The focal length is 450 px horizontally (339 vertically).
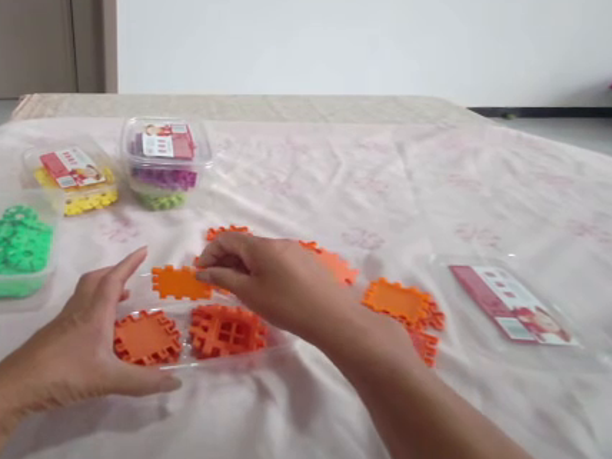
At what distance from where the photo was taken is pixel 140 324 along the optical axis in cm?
40.3

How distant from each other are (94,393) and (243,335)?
5.54 inches

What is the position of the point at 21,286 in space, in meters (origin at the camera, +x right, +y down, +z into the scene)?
(-0.271, 0.082, 0.403)

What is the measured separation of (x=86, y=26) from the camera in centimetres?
159.8

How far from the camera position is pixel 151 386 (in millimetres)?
326

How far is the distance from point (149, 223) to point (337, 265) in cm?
22.1

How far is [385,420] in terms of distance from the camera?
33.4 centimetres

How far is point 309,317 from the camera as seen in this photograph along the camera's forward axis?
32.9 cm

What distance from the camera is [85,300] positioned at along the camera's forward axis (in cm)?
33.8

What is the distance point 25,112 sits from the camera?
73.8cm

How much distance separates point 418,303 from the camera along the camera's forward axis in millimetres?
525

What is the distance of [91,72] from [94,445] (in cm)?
203.4

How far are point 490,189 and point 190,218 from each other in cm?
46.9

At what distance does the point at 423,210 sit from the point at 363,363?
0.416m

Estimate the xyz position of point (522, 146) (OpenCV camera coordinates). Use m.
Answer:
(0.379, -0.214, 0.973)

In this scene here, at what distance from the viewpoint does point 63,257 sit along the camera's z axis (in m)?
0.460

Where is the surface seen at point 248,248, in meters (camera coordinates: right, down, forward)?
(-0.045, 0.019, 0.355)
